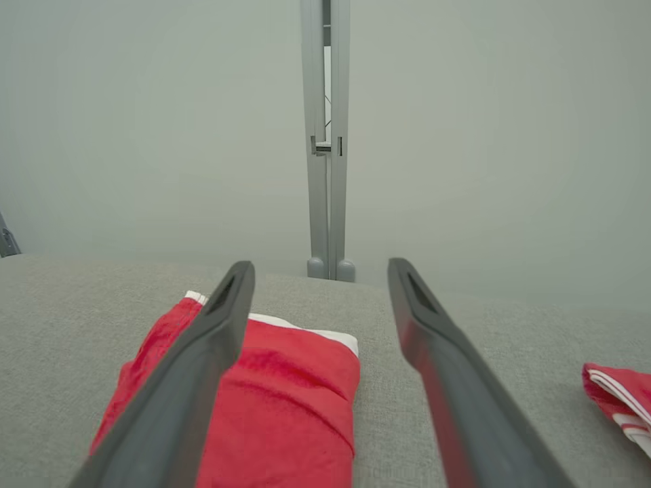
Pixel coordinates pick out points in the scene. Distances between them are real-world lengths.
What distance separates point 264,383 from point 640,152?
657 millimetres

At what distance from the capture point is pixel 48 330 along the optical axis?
13.22 inches

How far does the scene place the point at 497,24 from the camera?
49.5 cm

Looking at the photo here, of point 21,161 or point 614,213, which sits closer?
point 614,213

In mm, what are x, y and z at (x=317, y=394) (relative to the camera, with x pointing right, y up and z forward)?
(-6, -100, 223)

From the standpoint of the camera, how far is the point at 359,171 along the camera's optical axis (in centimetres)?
64.1

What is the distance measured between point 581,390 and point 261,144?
1.976 feet

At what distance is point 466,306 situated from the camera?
0.39 meters

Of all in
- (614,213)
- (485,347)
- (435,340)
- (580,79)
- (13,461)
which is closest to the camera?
(435,340)

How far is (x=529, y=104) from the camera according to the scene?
531mm

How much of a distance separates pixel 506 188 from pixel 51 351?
0.68 metres

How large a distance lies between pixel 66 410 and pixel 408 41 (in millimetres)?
633

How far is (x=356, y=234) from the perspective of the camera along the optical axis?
0.70 m

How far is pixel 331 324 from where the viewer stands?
0.35 meters

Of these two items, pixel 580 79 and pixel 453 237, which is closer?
pixel 580 79

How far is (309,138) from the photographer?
634mm

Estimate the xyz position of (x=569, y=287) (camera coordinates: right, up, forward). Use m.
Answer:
(0.460, -0.081, 0.645)

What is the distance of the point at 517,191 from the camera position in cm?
59.3

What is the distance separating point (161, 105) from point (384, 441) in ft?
2.36

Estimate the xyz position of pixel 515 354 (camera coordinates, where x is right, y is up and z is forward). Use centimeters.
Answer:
(17.5, -10.1, 31.4)

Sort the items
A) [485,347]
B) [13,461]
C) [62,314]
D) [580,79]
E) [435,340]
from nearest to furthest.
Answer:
[435,340] → [13,461] → [485,347] → [62,314] → [580,79]

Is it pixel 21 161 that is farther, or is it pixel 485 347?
pixel 21 161

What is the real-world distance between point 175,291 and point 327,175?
14.66 inches
